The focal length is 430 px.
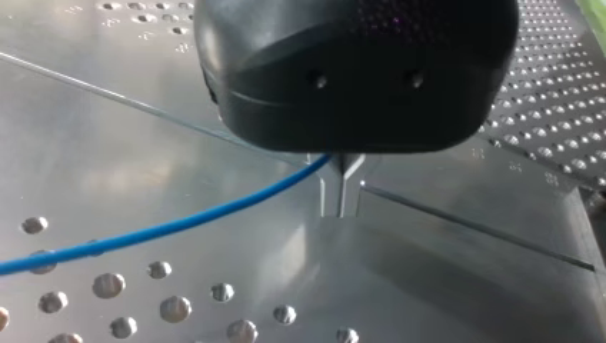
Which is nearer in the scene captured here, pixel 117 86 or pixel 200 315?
pixel 200 315

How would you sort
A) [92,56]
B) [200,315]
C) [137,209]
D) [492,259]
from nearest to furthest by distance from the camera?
[200,315]
[137,209]
[492,259]
[92,56]

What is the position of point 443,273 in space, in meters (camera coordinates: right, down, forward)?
(0.050, 0.032, 0.159)

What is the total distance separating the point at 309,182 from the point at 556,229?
0.372 feet

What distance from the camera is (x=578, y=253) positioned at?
0.610 feet

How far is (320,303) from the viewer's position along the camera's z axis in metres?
0.137

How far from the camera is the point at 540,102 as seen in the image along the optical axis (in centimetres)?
28.5

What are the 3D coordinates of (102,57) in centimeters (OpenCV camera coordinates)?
(-9.5, -5.9, 20.1)

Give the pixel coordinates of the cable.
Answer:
[165,229]

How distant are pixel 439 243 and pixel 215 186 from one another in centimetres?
8.9

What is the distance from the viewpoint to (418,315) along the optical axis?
143mm

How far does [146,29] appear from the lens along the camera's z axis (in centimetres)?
22.8

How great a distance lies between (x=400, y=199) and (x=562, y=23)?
0.367 metres

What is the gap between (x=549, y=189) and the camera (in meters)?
0.216

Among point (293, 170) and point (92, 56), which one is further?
point (92, 56)

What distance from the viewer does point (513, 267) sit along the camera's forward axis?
0.558 ft

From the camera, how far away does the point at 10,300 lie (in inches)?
4.51

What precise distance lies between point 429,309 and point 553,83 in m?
0.245
